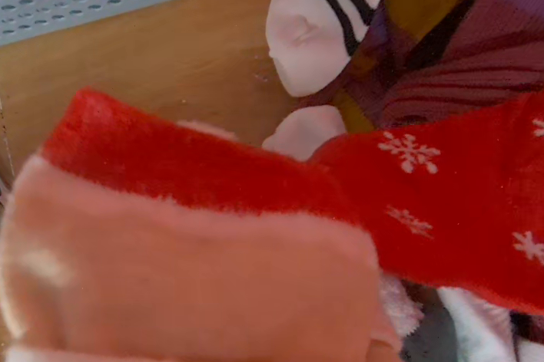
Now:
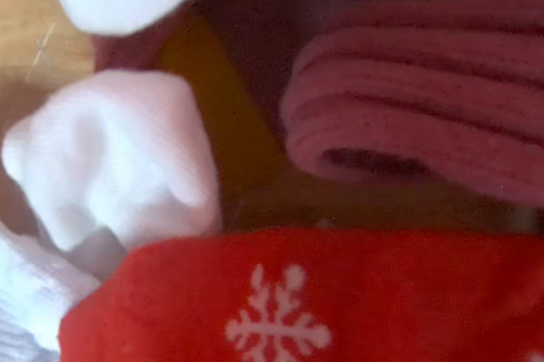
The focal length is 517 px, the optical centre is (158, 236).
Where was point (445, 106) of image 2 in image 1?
[432, 96]
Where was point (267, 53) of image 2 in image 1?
[377, 104]
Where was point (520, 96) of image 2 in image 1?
[456, 89]
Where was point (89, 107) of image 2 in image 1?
[302, 117]
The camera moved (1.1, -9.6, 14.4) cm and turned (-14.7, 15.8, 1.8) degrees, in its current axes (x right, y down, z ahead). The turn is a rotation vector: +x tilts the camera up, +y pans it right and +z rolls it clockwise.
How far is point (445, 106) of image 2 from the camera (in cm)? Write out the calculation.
Match in image 1: (432, 96)
Lens distortion: small, but non-square pixels can throw off triangulation
Depth by eye ≈ 7.2 cm
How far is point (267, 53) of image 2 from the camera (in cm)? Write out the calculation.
Match in image 1: (377, 104)
Lens distortion: small, but non-square pixels can throw off triangulation
Depth by eye ≈ 12.0 cm
